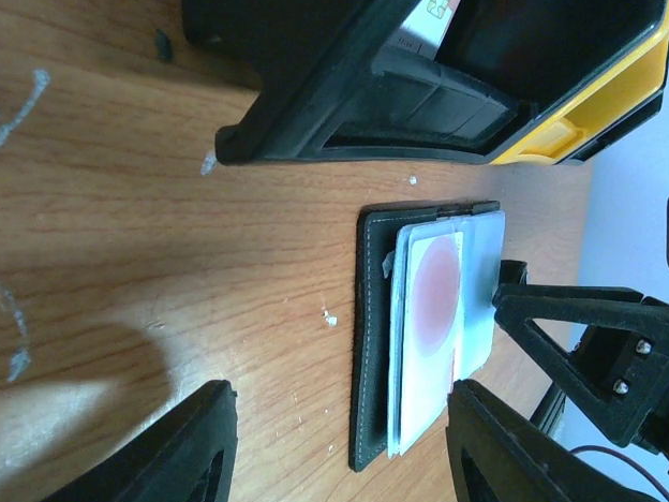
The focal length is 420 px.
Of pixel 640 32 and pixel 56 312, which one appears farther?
pixel 640 32

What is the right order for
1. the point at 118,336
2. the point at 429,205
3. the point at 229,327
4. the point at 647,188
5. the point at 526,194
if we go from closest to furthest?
1. the point at 118,336
2. the point at 229,327
3. the point at 429,205
4. the point at 526,194
5. the point at 647,188

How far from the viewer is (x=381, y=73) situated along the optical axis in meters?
0.069

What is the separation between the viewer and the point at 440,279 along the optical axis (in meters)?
0.184

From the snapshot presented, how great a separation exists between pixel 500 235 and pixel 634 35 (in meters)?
0.135

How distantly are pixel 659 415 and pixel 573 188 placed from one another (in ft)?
1.313

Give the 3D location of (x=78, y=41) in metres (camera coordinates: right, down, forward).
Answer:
(-0.045, -0.037, 0.073)

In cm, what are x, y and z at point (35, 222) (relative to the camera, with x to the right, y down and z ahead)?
(-5.2, -0.5, 7.2)

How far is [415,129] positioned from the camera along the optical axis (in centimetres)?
10.3

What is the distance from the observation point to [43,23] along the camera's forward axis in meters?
0.069

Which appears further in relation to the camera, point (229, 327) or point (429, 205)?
point (429, 205)

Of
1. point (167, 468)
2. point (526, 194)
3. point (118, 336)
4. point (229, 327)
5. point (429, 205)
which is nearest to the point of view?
point (167, 468)

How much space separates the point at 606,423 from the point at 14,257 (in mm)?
230

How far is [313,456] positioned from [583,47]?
0.161 meters

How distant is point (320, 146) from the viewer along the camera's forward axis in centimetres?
7.5

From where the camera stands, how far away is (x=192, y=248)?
0.097 meters

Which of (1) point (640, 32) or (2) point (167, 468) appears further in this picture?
(1) point (640, 32)

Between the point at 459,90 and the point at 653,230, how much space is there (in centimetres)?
70.9

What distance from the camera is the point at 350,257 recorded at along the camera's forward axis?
0.490 feet

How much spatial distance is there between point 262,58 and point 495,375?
32.9cm

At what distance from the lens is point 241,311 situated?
112mm

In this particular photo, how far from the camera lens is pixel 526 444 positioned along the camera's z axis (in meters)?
0.063

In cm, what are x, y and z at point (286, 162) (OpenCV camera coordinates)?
(-0.8, -1.6, 7.4)
